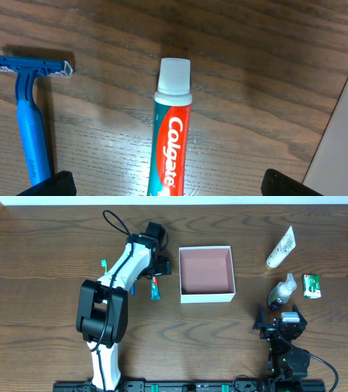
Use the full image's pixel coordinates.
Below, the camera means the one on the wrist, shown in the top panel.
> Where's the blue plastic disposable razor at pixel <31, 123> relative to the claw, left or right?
I'd say left.
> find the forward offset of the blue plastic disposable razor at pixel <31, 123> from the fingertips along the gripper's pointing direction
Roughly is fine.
The blue plastic disposable razor at pixel <31, 123> is 0.03 m ahead.
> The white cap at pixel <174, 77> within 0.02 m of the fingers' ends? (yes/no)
No.
